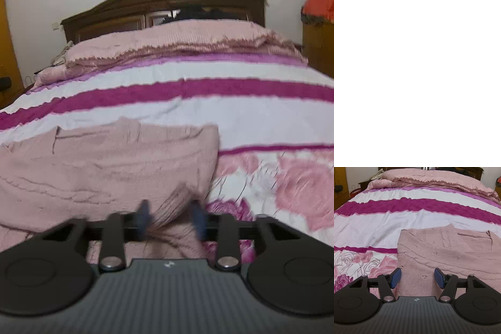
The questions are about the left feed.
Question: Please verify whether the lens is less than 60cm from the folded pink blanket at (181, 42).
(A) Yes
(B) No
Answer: (B) No

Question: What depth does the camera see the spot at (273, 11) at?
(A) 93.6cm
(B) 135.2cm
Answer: (B) 135.2cm

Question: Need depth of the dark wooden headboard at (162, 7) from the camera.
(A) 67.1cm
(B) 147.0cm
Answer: (B) 147.0cm

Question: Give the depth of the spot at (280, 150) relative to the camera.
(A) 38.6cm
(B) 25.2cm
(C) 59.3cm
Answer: (B) 25.2cm

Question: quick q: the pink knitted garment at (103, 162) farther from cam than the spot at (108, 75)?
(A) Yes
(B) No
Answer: (B) No

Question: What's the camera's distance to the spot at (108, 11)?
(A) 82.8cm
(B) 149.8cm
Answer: (B) 149.8cm

